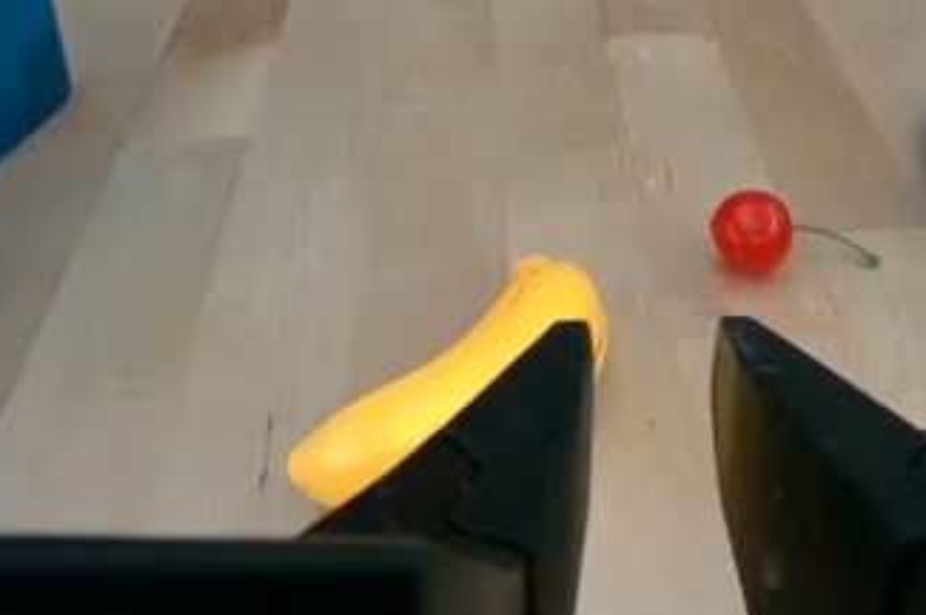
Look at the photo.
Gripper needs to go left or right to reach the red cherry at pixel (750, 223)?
right
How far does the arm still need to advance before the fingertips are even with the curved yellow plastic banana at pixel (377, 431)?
86 mm
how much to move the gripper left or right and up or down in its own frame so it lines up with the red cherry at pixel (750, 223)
right by 43 mm and down by 47 mm
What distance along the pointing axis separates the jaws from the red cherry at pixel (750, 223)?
164 mm
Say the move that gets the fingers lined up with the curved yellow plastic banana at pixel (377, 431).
left by 56 mm and down by 68 mm
